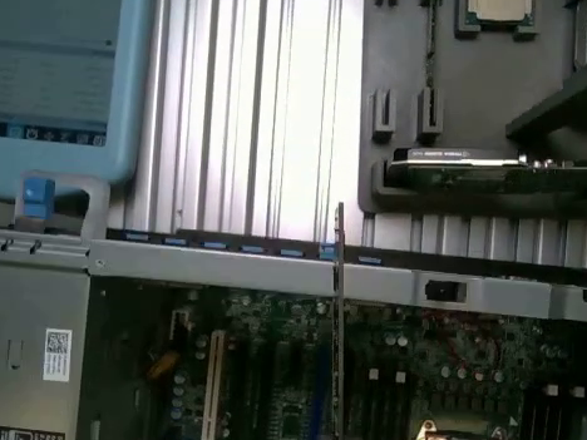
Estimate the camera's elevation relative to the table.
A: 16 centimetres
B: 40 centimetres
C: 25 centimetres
B

